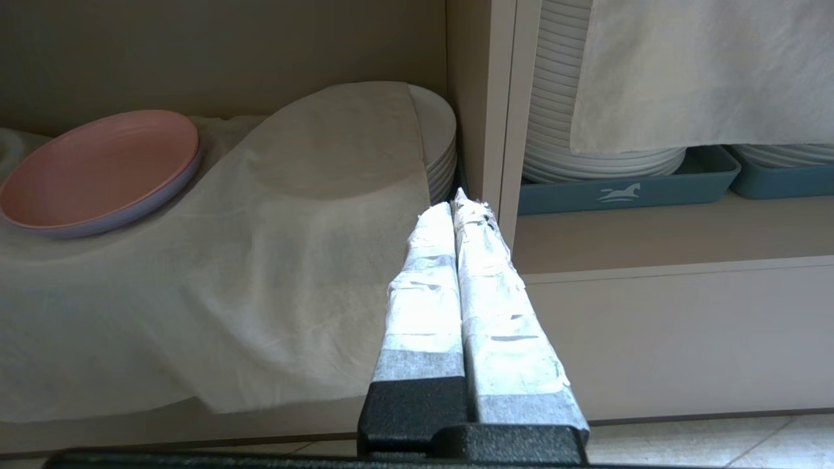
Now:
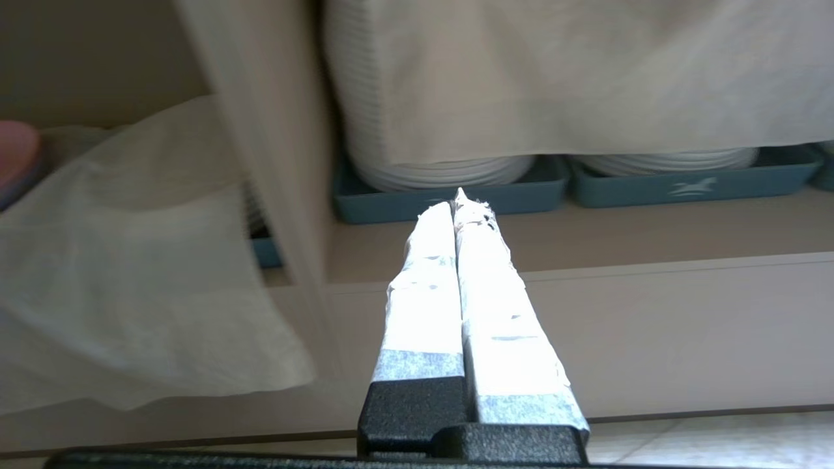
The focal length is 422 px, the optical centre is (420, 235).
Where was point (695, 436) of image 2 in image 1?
[815, 434]
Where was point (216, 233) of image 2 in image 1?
[403, 222]
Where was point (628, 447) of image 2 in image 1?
[746, 444]
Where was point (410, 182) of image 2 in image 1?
[578, 172]
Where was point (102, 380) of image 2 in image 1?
[262, 373]
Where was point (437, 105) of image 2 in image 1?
[639, 93]
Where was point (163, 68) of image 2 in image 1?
[287, 57]
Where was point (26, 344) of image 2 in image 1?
[201, 336]
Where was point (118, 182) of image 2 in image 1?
[285, 170]
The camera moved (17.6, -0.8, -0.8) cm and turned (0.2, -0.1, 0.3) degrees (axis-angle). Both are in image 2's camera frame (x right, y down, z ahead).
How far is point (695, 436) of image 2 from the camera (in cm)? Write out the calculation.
Same point in image 1: (815, 434)
Lens distortion: small
With the camera's turn undone = (815, 434) rotated by (-0.2, 0.1, -0.3) degrees = (818, 434)
Parallax in x = 818 − 695 = 123 px
Pixels from centre = 818 − 420 = 398 px
Depth = (focal length × move right − pixels from centre × move ahead) / parallax = (422 × 17.6 − 398 × (-0.8)) / 123 = (7427.2 − (-318.4)) / 123 = 7745.6 / 123 = 63.0 cm
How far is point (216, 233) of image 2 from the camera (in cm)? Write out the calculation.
Same point in image 1: (403, 222)
Lens distortion: small
With the camera's turn undone = (403, 222) rotated by (-0.2, 0.1, -0.3) degrees = (404, 224)
Parallax in x = 404 − 216 = 188 px
Pixels from centre = 404 − 420 = -16 px
Depth = (focal length × move right − pixels from centre × move ahead) / parallax = (422 × 17.6 − (-16) × (-0.8)) / 188 = (7427.2 − 12.8) / 188 = 7414.4 / 188 = 39.4 cm
